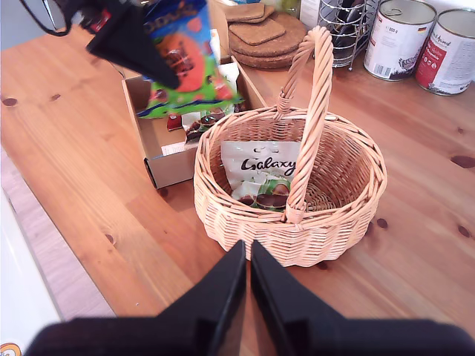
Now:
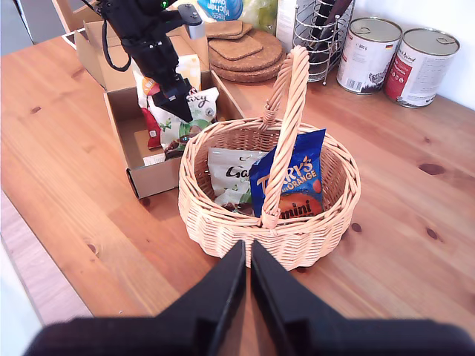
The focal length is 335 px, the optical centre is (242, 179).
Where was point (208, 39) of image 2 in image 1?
[229, 23]
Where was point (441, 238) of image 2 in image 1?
[473, 236]
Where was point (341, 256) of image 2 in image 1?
[365, 254]
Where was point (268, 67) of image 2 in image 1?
[291, 51]
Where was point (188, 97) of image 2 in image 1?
hidden
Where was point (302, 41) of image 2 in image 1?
[327, 24]
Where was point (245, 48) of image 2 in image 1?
[267, 32]
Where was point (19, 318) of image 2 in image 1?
[38, 307]
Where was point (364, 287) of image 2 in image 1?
[389, 286]
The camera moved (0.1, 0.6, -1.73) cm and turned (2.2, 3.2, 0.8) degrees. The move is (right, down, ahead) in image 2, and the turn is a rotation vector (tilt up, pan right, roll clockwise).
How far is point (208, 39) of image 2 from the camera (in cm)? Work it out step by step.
Match in image 1: (229, 23)
Lens distortion: small
With the camera's turn undone = (229, 23) rotated by (-2.2, -3.2, -0.8) degrees = (209, 38)
Parallax in x = 209 − 208 = 1 px, too small to triangulate
Depth by eye ≈ 77.1 cm
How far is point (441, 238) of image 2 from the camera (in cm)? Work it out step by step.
Match in image 1: (473, 236)
Lens distortion: small
With the camera's turn undone = (473, 236) rotated by (-2.2, -3.2, -0.8) degrees = (449, 244)
Parallax in x = 449 − 441 = 8 px, too small to triangulate
Depth by eye ≈ 47.8 cm
